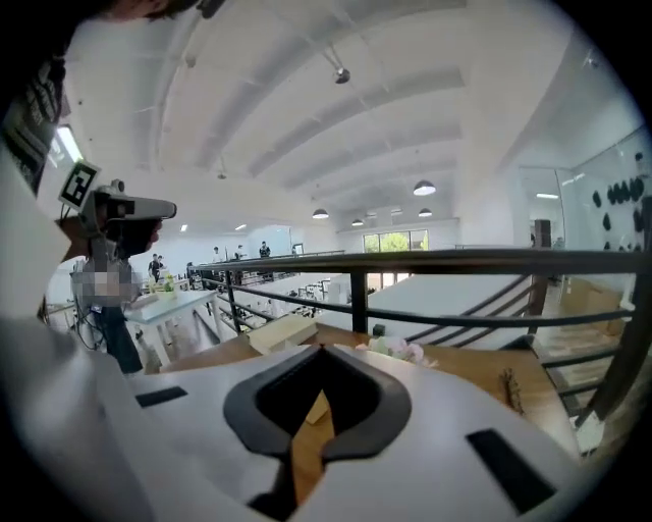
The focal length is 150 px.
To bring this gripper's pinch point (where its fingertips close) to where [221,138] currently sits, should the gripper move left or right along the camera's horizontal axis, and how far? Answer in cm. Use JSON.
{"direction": "left", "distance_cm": 213.5}

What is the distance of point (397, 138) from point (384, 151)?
1.583 feet

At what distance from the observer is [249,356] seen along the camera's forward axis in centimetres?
43.5

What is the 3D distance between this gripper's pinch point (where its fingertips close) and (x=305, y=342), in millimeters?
459

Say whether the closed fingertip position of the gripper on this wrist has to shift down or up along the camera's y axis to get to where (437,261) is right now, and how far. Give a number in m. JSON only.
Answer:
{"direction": "up", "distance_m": 0.065}

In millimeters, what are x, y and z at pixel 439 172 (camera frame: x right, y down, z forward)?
(3662, -2984, 3851)

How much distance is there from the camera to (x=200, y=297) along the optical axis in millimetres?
1151

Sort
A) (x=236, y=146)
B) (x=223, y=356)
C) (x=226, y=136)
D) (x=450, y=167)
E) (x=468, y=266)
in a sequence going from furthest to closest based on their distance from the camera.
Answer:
(x=450, y=167) → (x=236, y=146) → (x=226, y=136) → (x=223, y=356) → (x=468, y=266)

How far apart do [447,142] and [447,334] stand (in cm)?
429.9

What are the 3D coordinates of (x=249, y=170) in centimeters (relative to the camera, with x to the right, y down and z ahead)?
(-235.2, -291.3, 401.7)

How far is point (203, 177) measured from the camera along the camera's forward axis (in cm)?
329.0

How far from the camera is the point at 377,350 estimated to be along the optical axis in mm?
333

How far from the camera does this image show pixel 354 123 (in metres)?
2.608

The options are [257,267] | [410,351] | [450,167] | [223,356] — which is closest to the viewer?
[410,351]

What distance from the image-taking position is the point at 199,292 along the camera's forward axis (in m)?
1.357

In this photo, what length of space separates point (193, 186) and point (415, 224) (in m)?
7.518

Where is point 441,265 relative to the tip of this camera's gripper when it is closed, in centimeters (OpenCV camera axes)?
(35.7, -5.3, 29.5)

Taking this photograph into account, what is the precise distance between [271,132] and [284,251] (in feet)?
12.527

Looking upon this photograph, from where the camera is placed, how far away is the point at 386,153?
11.021 ft

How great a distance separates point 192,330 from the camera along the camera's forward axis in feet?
6.305

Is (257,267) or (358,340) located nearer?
(358,340)

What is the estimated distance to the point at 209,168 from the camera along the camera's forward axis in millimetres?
3071

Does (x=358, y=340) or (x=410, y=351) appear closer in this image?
(x=410, y=351)

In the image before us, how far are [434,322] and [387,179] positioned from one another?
5442 mm

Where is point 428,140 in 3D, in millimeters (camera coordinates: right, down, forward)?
(2460, -3005, 2677)

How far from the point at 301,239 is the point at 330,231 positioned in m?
1.329

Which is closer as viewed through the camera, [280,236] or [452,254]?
[452,254]
